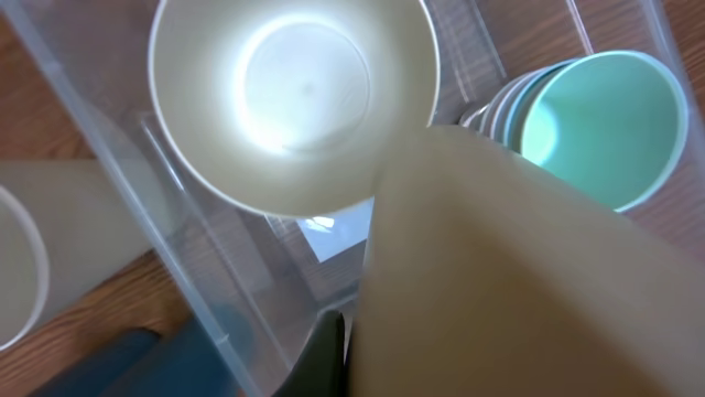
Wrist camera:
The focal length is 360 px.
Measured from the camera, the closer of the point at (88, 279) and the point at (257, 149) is the point at (88, 279).
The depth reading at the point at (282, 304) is 33.4cm.
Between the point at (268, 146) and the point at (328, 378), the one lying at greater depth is the point at (268, 146).
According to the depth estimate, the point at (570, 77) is 18.7cm from the camera.
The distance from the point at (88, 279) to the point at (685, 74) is 45.9cm.
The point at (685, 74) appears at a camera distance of 30.0cm.
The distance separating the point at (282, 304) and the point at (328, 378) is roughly 28.8cm.
